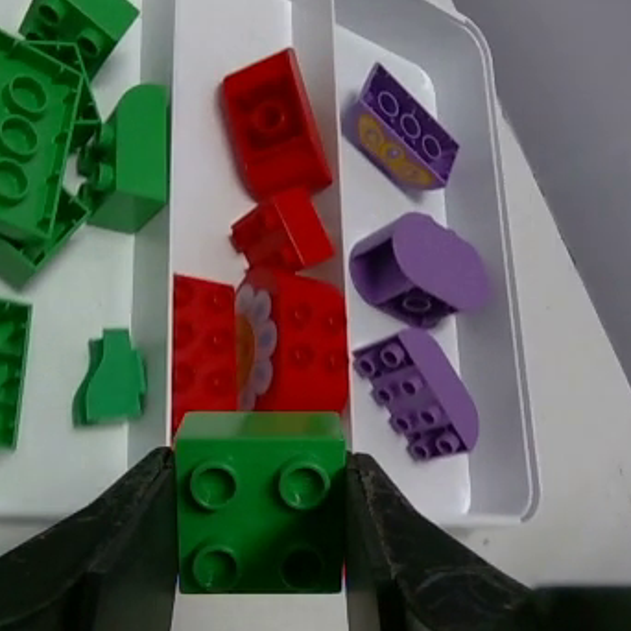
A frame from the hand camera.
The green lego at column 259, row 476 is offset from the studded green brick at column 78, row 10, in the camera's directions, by 69 mm to the right, 150 mm down and 115 mm back.
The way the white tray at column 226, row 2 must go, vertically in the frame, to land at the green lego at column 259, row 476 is down.
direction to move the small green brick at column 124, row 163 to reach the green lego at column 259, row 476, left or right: right
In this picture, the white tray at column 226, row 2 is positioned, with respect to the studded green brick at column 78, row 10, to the right.
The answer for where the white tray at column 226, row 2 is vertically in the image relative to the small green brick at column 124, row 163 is up.
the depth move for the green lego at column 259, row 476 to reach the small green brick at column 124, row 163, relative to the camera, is farther
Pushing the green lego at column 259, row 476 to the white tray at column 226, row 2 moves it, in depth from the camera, farther
